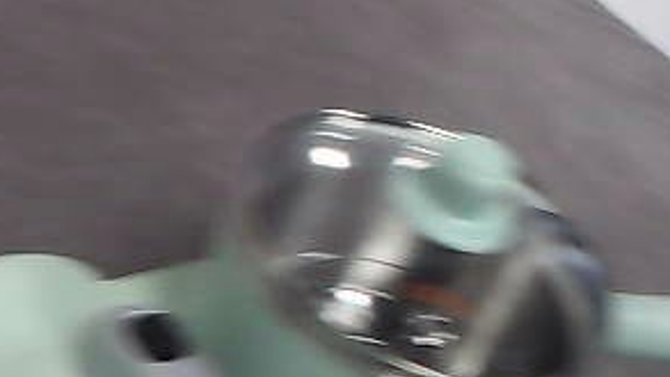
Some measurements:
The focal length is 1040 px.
| longest side of the lid | 150mm |
| depth reading for the lid | 389mm |
